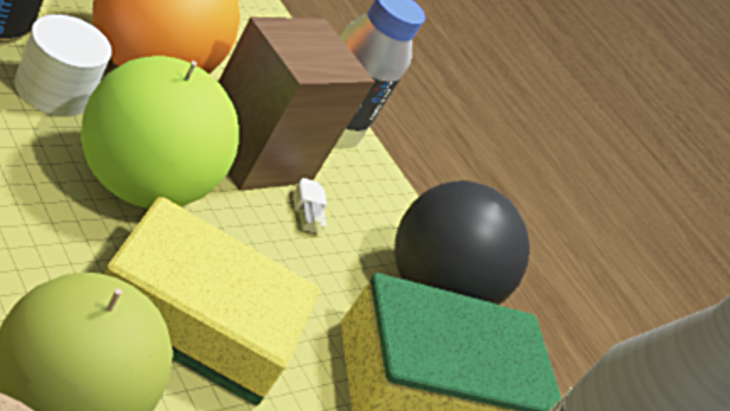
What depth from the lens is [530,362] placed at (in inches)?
19.50

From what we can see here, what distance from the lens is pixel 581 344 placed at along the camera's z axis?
1.780 m

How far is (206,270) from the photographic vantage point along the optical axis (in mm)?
446

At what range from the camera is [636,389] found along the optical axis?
0.332 meters

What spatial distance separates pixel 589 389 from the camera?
34.8 centimetres

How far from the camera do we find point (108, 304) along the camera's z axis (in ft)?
1.201

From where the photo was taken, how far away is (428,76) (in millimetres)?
2199
